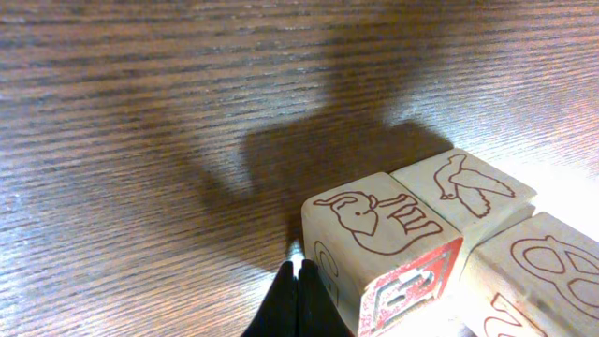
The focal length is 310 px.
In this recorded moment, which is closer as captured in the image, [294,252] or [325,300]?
[325,300]

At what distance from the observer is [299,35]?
2.40 inches

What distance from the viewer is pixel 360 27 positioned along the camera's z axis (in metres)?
0.07

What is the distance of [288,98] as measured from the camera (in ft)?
0.22

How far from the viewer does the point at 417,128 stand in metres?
0.09

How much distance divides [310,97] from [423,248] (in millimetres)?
43

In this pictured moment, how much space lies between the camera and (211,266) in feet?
0.27

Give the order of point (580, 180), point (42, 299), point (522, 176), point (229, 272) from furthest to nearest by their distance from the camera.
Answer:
point (580, 180) > point (522, 176) > point (229, 272) > point (42, 299)

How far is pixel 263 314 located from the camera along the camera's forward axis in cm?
6.5

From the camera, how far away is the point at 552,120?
4.98 inches

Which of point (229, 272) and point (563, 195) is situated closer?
point (229, 272)

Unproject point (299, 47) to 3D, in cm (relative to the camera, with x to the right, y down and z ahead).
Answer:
(0.0, -2.5, 6.3)

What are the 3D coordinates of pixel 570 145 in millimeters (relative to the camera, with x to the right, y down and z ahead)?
(132, -12, 147)

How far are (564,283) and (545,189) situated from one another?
11.7 cm

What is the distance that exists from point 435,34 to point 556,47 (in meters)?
0.06

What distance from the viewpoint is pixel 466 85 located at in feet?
0.30

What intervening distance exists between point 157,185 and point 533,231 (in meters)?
0.10

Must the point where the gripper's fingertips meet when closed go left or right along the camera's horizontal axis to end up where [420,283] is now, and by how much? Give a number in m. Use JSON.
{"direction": "right", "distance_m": 0.031}

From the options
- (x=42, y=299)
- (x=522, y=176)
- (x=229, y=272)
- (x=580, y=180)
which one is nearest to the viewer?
(x=42, y=299)

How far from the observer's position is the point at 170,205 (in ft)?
0.22

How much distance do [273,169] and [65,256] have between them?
4.8 cm

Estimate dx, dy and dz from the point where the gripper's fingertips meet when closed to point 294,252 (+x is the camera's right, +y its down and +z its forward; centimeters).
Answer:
(-0.1, -0.8, 0.1)

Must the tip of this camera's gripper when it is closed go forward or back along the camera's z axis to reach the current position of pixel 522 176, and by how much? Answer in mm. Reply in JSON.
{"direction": "forward", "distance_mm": 45}

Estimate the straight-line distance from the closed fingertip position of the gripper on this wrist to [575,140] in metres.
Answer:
0.15

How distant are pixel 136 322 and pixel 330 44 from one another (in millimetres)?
87

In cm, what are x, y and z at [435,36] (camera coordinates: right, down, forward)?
(3.4, -3.4, 7.6)

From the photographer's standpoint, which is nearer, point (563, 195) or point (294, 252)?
point (294, 252)
